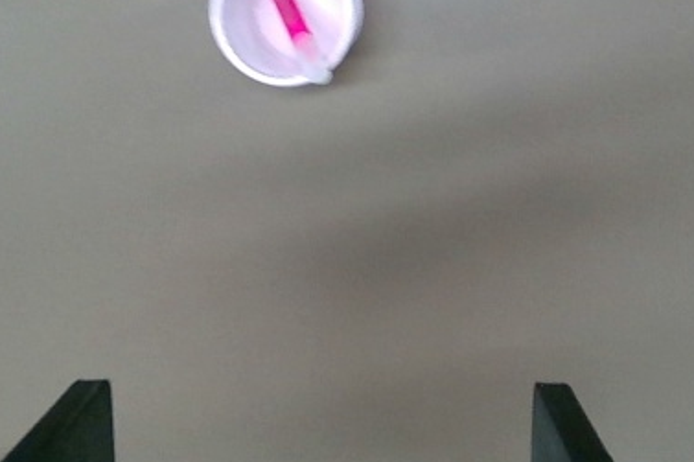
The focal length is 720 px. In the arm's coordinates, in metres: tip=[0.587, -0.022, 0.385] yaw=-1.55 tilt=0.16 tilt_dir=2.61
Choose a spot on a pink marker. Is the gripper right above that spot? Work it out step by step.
Pink marker: at (313, 67)
Where the gripper would land: (399, 96)
Offset right in the picture ≈ -0.049 m
Offset up in the picture ≈ 0.036 m
Picture right, in the arm's axes = (cos(yaw), sin(yaw)) = (cos(-1.55), sin(-1.55)) = (0.021, -1.000)
Picture up, in the arm's axes = (-sin(yaw), cos(yaw)) = (1.000, 0.021)
Move = offset right × picture right + offset up × picture up = -0.049 × (0.021, -1.000) + 0.036 × (1.000, 0.021) = (0.035, 0.050) m
New position = tip + move = (0.587, -0.022) + (0.035, 0.050) = (0.622, 0.028) m
Distance to move = √(0.035² + 0.050²) = 0.061 m
Lined up (within 0.02 m)? 0.061 ≥ 0.02, so no
